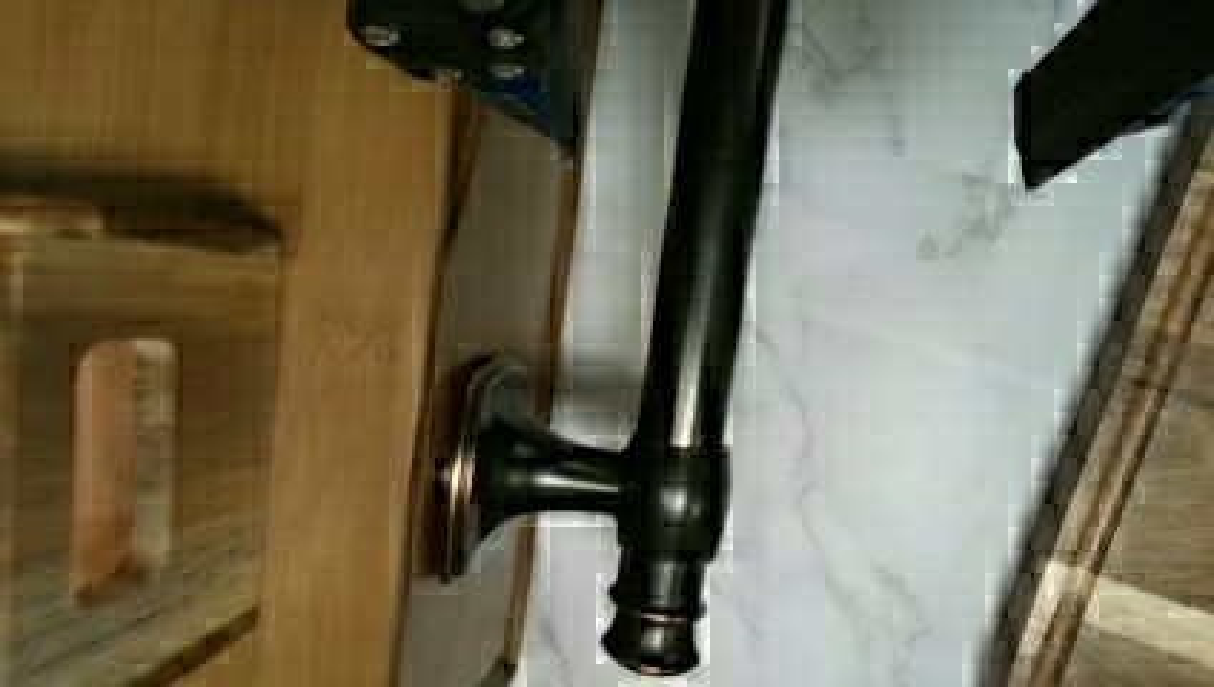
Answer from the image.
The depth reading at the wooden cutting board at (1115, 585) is 0.256m.
